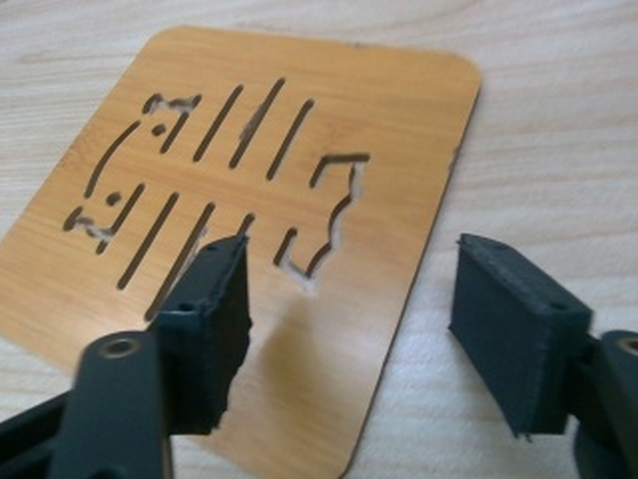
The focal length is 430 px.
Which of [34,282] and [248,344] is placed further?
[34,282]

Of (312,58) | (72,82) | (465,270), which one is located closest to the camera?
(465,270)

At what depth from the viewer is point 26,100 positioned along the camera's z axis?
19.4 centimetres

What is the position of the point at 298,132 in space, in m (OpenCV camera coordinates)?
(-0.007, -0.037, 0.150)

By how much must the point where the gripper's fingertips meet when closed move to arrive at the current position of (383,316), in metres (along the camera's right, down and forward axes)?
(0.009, 0.014, 0.001)

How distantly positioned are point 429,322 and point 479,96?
77mm

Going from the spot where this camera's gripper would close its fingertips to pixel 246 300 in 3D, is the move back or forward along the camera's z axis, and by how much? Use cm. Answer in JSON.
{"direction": "back", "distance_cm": 1.9}

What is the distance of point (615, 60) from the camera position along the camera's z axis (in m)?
0.135

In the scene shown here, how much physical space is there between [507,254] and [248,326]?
0.206 ft

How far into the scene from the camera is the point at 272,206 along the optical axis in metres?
0.138

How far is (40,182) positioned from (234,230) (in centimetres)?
9.0

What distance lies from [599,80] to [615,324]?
0.078 metres

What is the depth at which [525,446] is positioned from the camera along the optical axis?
0.095 metres

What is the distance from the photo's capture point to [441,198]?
0.127m

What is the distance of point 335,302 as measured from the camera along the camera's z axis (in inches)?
4.67

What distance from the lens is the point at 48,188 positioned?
16.4 centimetres

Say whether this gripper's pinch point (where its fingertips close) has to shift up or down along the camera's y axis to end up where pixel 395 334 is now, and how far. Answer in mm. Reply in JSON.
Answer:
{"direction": "down", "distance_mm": 18}

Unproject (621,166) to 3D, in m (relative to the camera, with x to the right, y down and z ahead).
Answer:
(0.083, -0.020, 0.119)

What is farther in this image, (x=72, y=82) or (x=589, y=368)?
(x=72, y=82)

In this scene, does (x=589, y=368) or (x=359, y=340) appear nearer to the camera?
(x=589, y=368)

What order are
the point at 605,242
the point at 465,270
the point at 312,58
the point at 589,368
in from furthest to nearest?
the point at 312,58 → the point at 605,242 → the point at 465,270 → the point at 589,368

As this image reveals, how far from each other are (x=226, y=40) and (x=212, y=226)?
0.292 ft

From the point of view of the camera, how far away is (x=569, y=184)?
0.120 meters

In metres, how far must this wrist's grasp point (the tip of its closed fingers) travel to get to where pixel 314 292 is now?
0.015

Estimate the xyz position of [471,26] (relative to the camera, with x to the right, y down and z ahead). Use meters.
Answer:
(0.055, -0.076, 0.155)

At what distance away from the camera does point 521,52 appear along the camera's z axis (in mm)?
145
